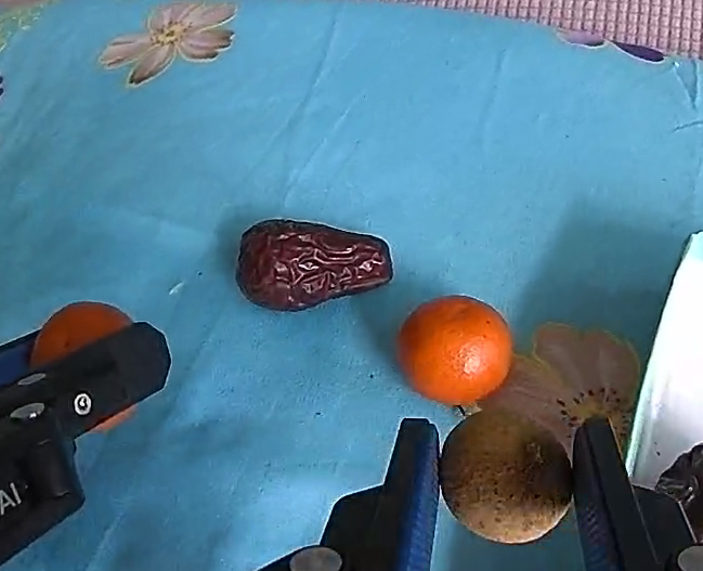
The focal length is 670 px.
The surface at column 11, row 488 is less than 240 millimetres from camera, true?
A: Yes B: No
A
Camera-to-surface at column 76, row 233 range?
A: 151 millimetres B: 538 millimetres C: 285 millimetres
C
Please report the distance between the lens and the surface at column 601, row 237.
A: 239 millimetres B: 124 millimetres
A
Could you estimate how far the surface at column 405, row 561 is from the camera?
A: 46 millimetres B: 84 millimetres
B
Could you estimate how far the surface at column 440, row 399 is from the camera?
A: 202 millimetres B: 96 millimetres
A
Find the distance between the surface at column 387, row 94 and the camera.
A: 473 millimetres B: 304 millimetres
B
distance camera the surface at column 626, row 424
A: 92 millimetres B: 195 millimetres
B
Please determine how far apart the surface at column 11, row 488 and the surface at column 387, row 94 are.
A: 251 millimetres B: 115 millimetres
A
